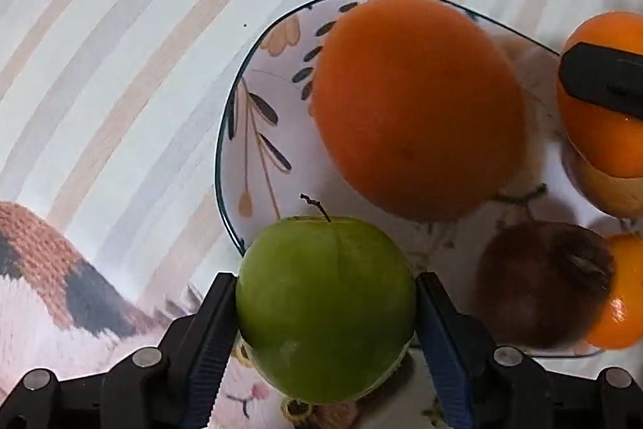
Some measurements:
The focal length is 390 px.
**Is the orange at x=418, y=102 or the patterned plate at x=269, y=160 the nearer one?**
orange

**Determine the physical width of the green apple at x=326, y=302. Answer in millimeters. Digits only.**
48

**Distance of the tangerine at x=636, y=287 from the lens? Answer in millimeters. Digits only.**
144

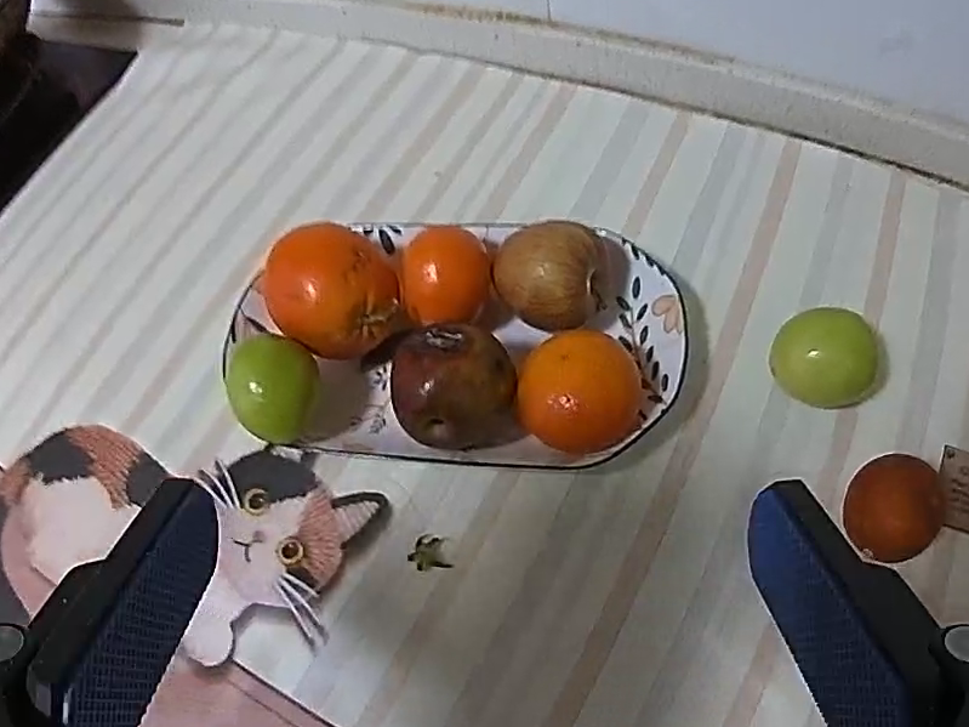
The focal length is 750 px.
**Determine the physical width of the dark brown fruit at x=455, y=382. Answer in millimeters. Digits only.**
64

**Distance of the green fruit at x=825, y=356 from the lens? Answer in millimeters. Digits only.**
364

